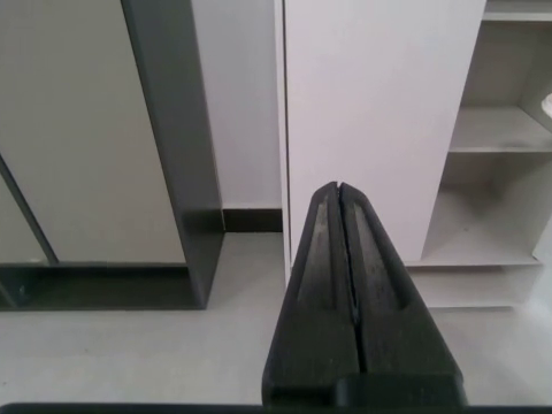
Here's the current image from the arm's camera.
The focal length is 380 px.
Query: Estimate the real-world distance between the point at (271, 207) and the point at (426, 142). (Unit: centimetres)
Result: About 47 cm
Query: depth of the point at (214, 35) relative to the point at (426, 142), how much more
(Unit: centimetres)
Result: About 18 cm
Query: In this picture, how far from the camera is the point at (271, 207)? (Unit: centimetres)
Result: About 93 cm
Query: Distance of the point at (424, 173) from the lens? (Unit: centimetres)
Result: About 55 cm
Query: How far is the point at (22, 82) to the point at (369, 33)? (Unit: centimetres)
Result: About 44 cm
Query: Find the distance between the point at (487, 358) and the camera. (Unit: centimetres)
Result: About 67 cm
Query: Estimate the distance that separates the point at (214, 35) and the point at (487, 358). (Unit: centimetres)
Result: About 78 cm
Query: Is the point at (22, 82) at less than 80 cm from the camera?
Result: Yep
